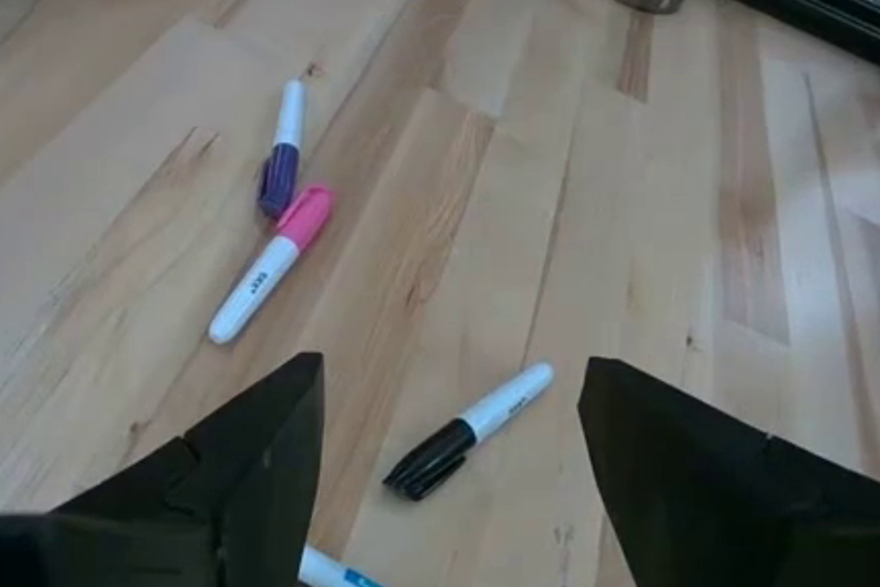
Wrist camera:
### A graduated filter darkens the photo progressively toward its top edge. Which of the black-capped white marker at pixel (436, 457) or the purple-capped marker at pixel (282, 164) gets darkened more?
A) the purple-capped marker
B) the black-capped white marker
A

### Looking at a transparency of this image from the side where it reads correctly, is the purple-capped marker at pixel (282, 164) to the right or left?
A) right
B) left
B

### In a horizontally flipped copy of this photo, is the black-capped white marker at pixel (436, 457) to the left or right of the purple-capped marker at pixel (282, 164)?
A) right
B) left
B

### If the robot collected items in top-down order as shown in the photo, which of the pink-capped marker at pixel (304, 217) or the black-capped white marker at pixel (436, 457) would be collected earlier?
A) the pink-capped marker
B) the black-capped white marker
A

